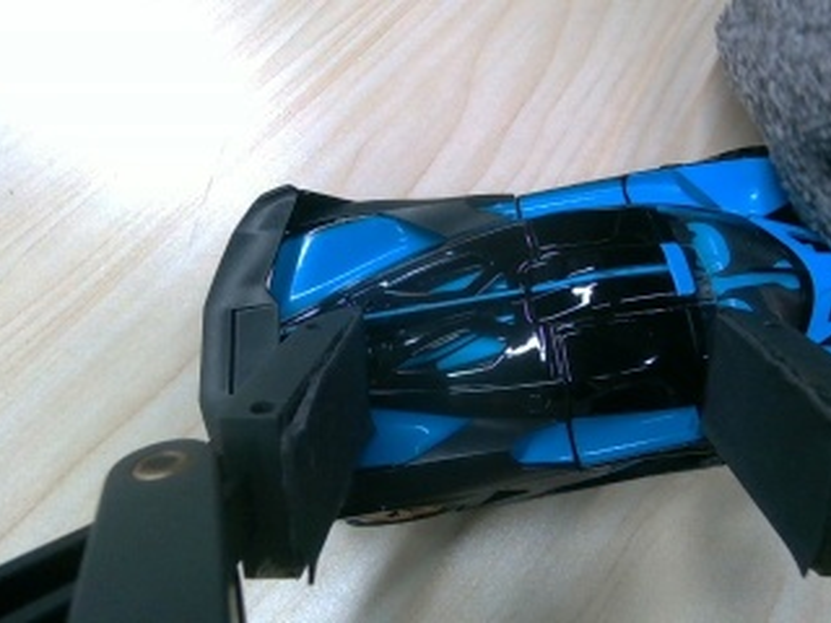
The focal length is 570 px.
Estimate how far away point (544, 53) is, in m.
0.184
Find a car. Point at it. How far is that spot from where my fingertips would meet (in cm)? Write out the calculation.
Where the fingertips would meet: pixel (531, 349), depth ≈ 11.4 cm
Car: pixel (538, 299), depth ≈ 10.9 cm
Ahead = object depth − fingertip depth = 10.9 − 11.4 = -0.5 cm
Right of the fingertips ≈ 0.1 cm
Down from the fingertips ≈ -1.0 cm
Distance = √(ahead² + right² + down²) = √((-0.5)² + 0.1² + (-1.0)²) = 1.1 cm
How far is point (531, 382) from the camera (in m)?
0.104
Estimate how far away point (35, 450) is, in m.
0.130
